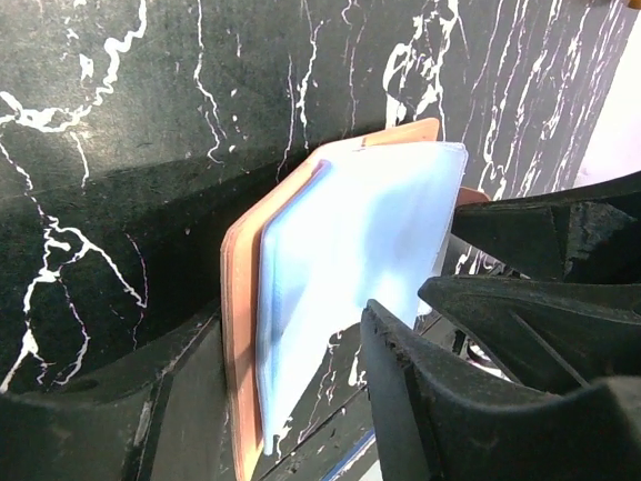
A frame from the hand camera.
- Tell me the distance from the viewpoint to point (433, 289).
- Close to 18.5 cm.
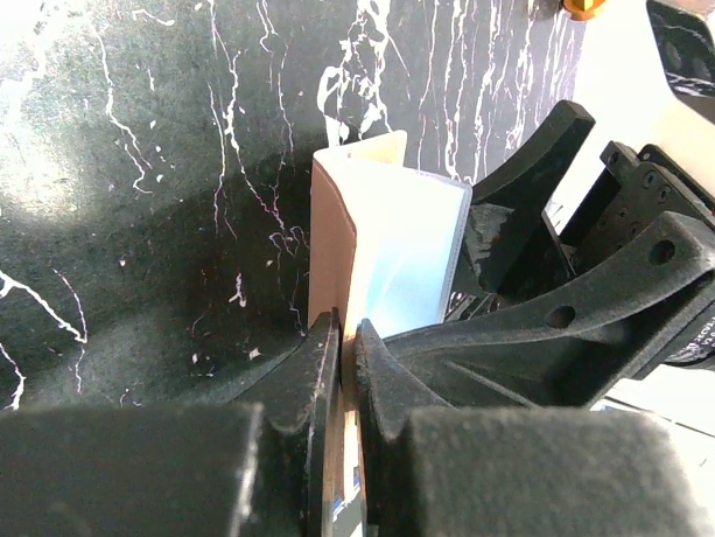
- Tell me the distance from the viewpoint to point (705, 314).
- Close to 13.4 cm.
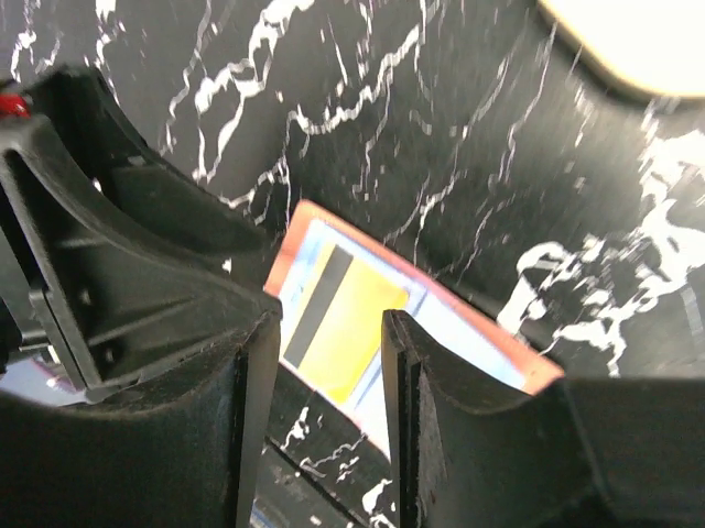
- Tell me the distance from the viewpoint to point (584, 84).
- Close to 17.3 cm.
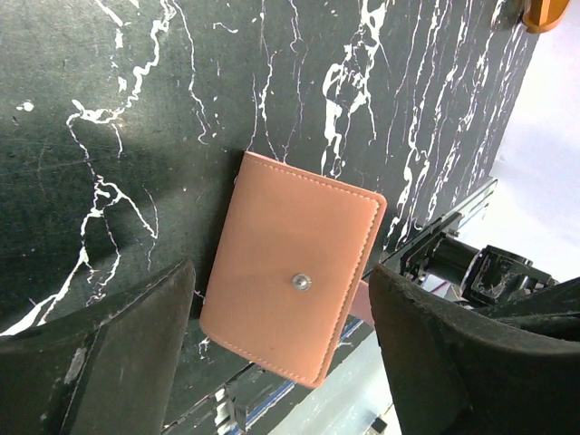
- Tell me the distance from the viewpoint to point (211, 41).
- Close to 15.0 cm.
